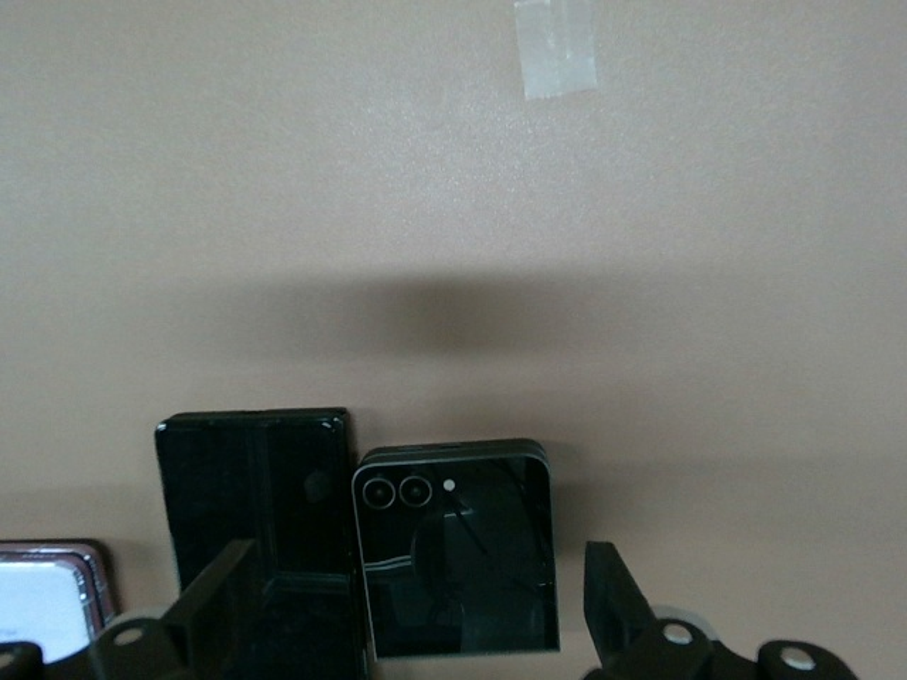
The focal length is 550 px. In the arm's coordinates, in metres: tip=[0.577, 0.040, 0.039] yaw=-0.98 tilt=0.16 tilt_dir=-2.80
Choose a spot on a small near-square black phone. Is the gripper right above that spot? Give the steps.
Small near-square black phone: at (457, 553)
Spot straight below the gripper: (433, 495)
Offset right in the picture ≈ 0.008 m
Offset up in the picture ≈ -0.024 m
Picture right, in the arm's axes = (cos(yaw), sin(yaw)) = (cos(-0.98), sin(-0.98)) = (0.557, -0.830)
Picture up, in the arm's axes = (-sin(yaw), cos(yaw)) = (0.830, 0.557)
Move = offset right · picture right + offset up · picture up = 0.008 · (0.557, -0.830) + (-0.024) · (0.830, 0.557) = (-0.015, -0.020) m
Goal = tip + move = (0.577, 0.040) + (-0.015, -0.020) = (0.562, 0.020) m
Length of the move = √((-0.015)² + (-0.020)²) = 0.025 m
Lined up (within 0.02 m)? 0.025 ≥ 0.02, so no
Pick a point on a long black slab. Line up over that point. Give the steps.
Long black slab: at (255, 495)
Spot straight below the gripper: (433, 495)
Offset right in the picture ≈ -0.066 m
Offset up in the picture ≈ -0.001 m
Picture right, in the arm's axes = (cos(yaw), sin(yaw)) = (cos(-0.98), sin(-0.98)) = (0.557, -0.830)
Picture up, in the arm's axes = (-sin(yaw), cos(yaw)) = (0.830, 0.557)
Move = offset right · picture right + offset up · picture up = -0.066 · (0.557, -0.830) + (-0.001) · (0.830, 0.557) = (-0.038, 0.054) m
Goal = tip + move = (0.577, 0.040) + (-0.038, 0.054) = (0.539, 0.094) m
Length of the move = √((-0.038)² + 0.054²) = 0.066 m
Lined up before moving (within 0.02 m)? 0.066 ≥ 0.02, so no
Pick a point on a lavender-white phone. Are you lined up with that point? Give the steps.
Lavender-white phone: at (46, 594)
Spot straight below the gripper: (433, 495)
Offset right in the picture ≈ -0.148 m
Offset up in the picture ≈ -0.039 m
Picture right, in the arm's axes = (cos(yaw), sin(yaw)) = (cos(-0.98), sin(-0.98)) = (0.557, -0.830)
Picture up, in the arm's axes = (-sin(yaw), cos(yaw)) = (0.830, 0.557)
Move = offset right · picture right + offset up · picture up = -0.148 · (0.557, -0.830) + (-0.039) · (0.830, 0.557) = (-0.115, 0.101) m
Goal = tip + move = (0.577, 0.040) + (-0.115, 0.101) = (0.462, 0.141) m
Length of the move = √((-0.115)² + 0.101²) = 0.153 m
Lined up (within 0.02 m)? 0.153 ≥ 0.02, so no
